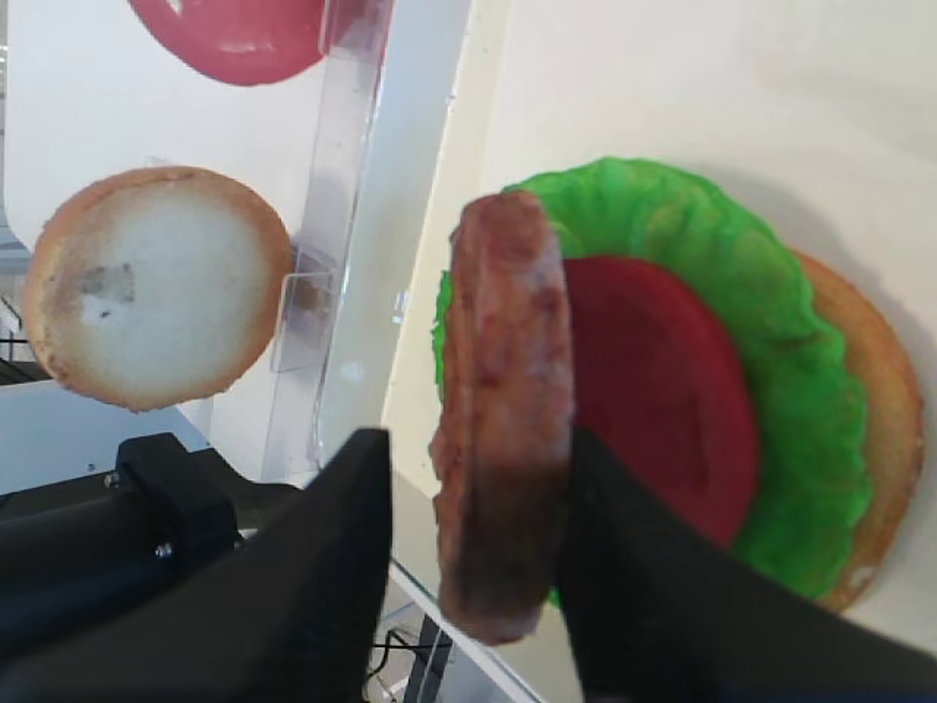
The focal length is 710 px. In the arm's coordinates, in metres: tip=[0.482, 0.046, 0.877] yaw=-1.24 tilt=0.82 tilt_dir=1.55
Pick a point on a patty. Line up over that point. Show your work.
Patty: at (504, 426)
Going straight down, the gripper lands at: (636, 421)
Error right in the image ≈ 0.011 m, ignoring height (the point only appears left of the landing spot because of the viewpoint)
Error up in the image ≈ 0.011 m
Image right, in the arm's axes = (cos(yaw), sin(yaw)) = (cos(-1.24), sin(-1.24)) = (0.325, -0.946)
Image up, in the arm's axes = (-sin(yaw), cos(yaw)) = (0.946, 0.325)
Move = error right * image right + error up * image up = 0.011 * (0.325, -0.946) + 0.011 * (0.946, 0.325) = (0.014, -0.007) m
New position = tip + move = (0.482, 0.046) + (0.014, -0.007) = (0.496, 0.039) m
Length of the move = sqrt(0.014^2 + (-0.007)^2) = 0.016 m
Lined up before the move (within 0.02 m)? 0.016 < 0.02, so yes
